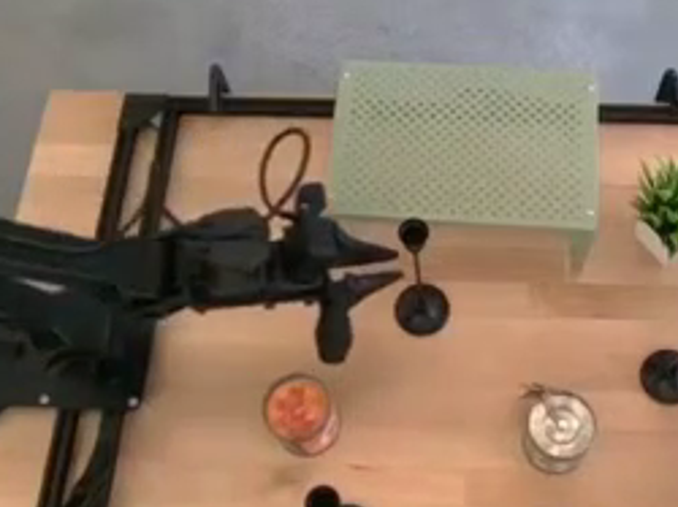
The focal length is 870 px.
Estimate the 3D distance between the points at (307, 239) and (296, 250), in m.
0.023
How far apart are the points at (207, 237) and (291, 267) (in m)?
0.098
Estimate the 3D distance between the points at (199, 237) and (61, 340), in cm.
24.2
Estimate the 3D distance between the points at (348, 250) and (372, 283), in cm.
4.5
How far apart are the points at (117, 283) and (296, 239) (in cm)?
16.8
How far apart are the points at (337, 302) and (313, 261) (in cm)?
6.4
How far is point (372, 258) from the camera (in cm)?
93.1
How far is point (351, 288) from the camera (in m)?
0.867
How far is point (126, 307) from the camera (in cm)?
82.7
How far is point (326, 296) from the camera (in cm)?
88.2
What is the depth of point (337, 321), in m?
0.845
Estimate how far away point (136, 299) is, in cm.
81.1
